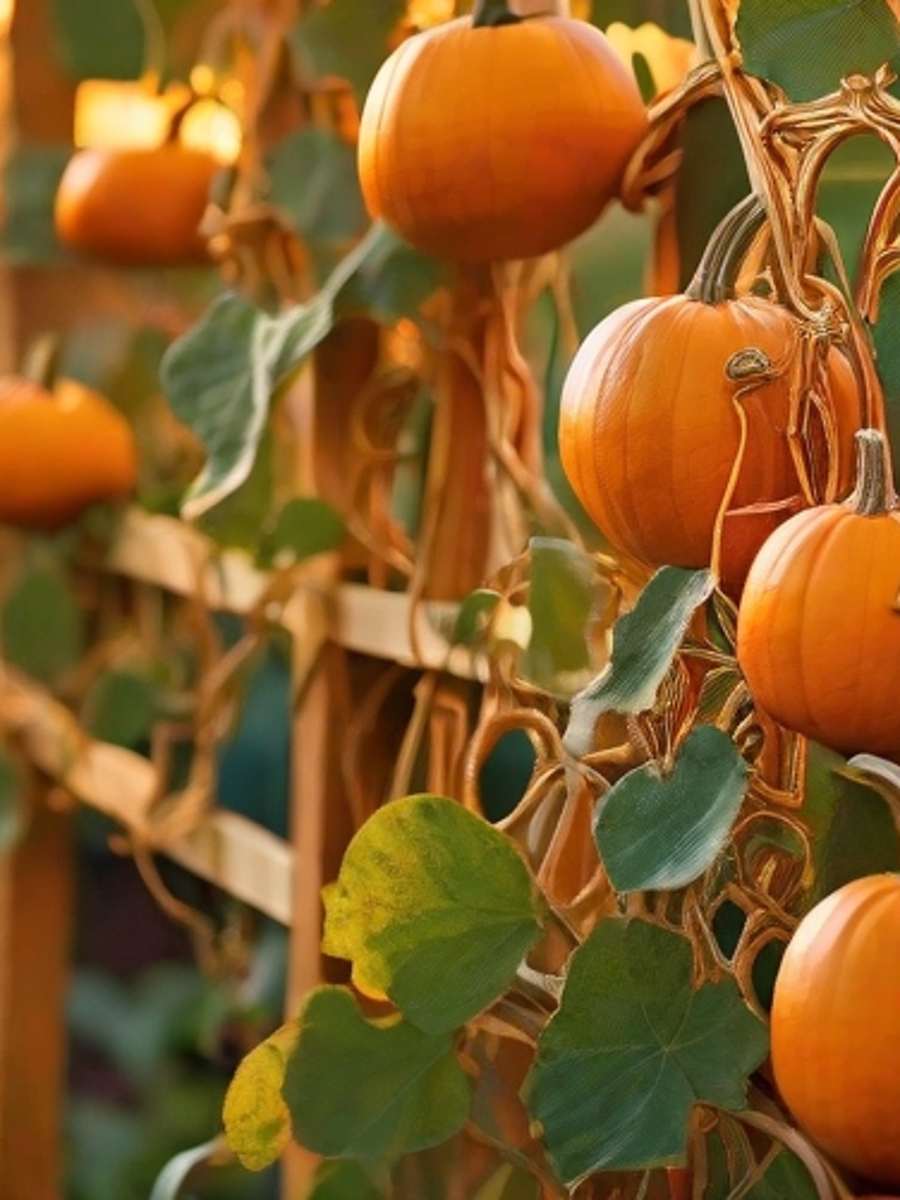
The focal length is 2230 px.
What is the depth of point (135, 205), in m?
1.457
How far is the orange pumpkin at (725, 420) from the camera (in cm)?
84.7
